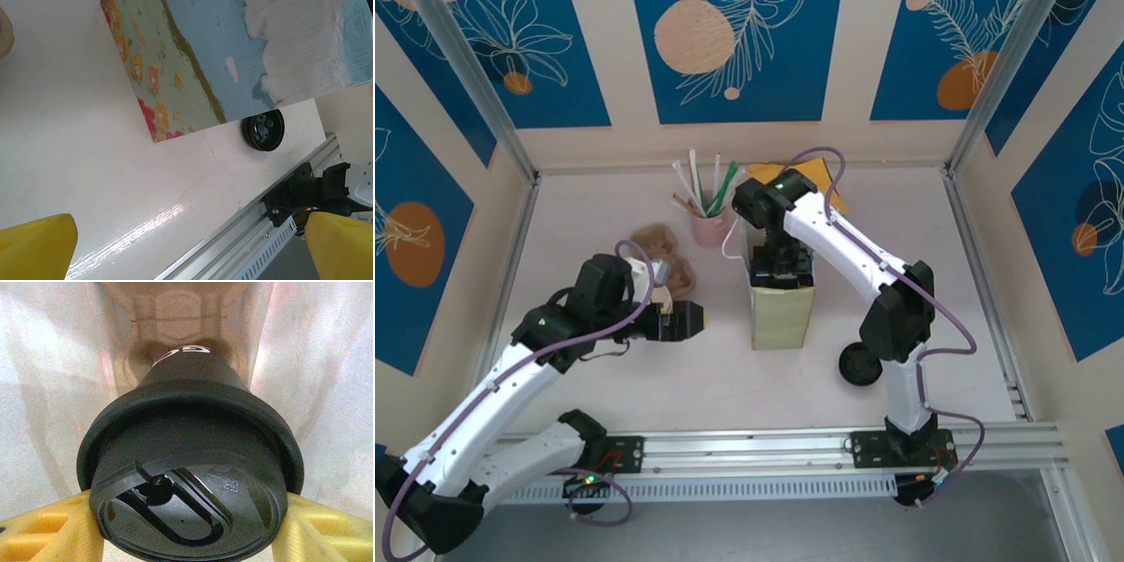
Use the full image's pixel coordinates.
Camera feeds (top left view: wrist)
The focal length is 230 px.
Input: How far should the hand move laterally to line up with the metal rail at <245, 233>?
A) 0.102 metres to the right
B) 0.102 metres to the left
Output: A
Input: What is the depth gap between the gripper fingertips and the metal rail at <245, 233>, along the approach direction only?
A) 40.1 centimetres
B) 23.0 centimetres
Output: B
